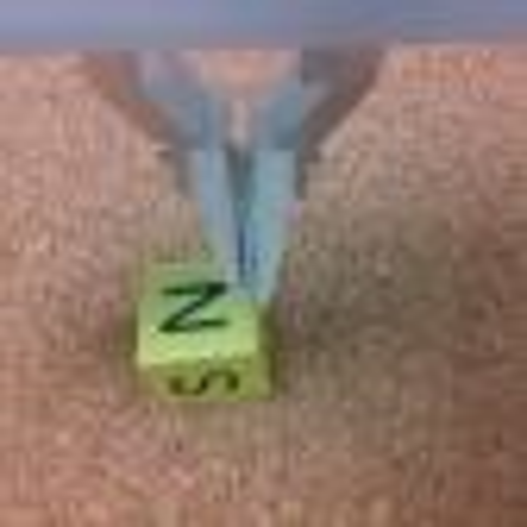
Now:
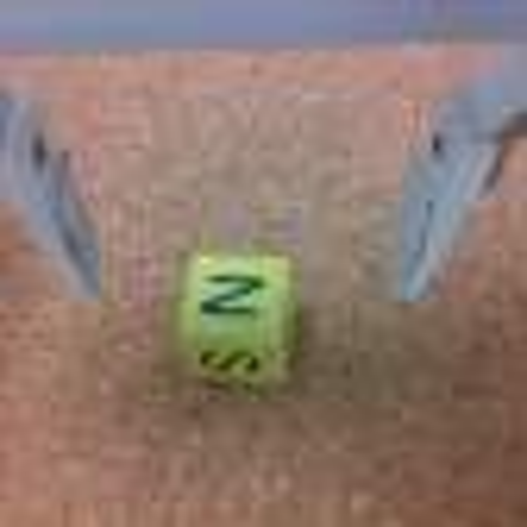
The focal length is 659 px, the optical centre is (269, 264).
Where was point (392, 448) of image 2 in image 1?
[402, 444]
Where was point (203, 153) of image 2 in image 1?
[129, 156]
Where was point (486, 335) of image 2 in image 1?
[476, 299]
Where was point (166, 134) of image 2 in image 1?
[82, 141]
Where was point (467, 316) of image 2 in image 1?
[451, 283]
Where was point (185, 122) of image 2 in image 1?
[101, 124]
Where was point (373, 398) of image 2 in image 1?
[370, 392]
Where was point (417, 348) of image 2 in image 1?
[405, 327]
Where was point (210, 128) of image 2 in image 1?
[131, 126]
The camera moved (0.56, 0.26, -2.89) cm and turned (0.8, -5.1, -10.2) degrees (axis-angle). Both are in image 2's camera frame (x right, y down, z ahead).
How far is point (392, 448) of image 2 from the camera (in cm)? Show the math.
Match in image 1: (402, 444)
Lens distortion: small
Without the rotation = (402, 444) rotated by (-0.8, 5.1, 10.2) degrees = (429, 484)
Parallax in x = 429 - 392 = 37 px
Pixels from centre = 429 - 269 = 160 px
Depth = (focal length * move right - pixels from centre * move ahead) / parallax = (659 * 0.56 - 160 * (-2.89)) / 37 = (369.04 - (-462.4)) / 37 = 831.44 / 37 = 22.5 cm
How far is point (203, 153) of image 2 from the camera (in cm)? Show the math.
Match in image 1: (129, 156)
Lens distortion: small
Without the rotation = (129, 156) rotated by (-0.8, 5.1, 10.2) degrees = (209, 149)
Parallax in x = 209 - 203 = 6 px, too small to triangulate
Depth by eye ≈ 31.7 cm
